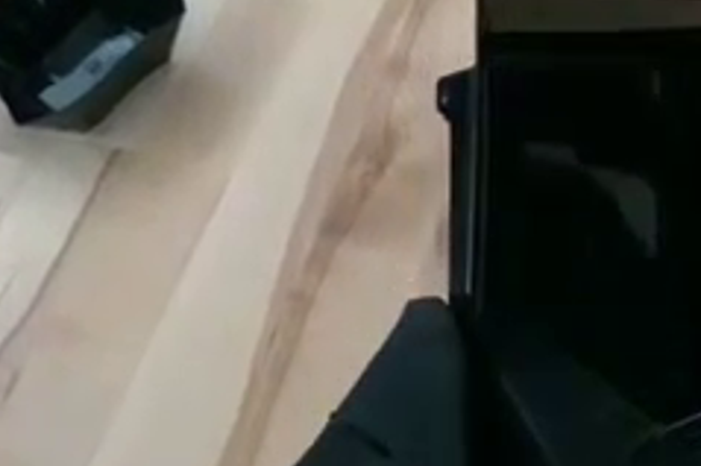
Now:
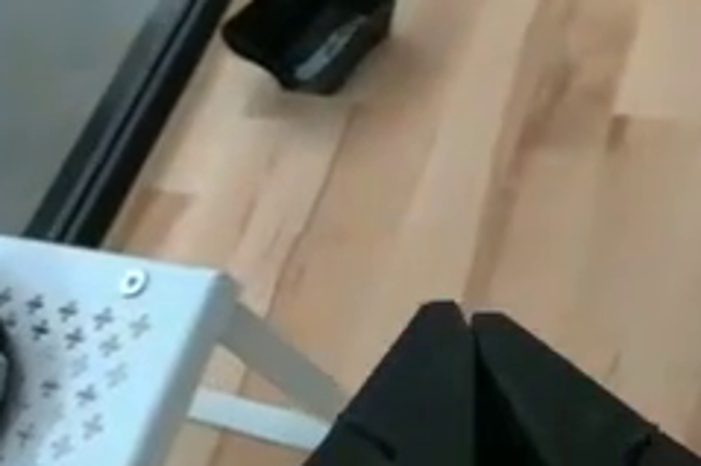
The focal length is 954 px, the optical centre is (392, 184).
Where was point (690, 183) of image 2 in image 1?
hidden
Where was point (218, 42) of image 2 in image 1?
out of view
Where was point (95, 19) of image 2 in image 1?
out of view
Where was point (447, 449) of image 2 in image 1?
on the gripper
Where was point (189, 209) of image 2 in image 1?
out of view
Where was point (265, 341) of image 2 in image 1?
out of view
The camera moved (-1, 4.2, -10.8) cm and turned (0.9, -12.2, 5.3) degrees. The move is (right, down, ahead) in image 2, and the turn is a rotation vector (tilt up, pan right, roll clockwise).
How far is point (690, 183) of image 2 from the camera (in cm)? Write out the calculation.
Match in image 1: hidden, so can't triangulate
Depth by eye ≈ 41.6 cm
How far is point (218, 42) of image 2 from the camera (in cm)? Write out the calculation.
Match in image 1: out of view, so can't triangulate
Depth by eye ≈ 60.1 cm
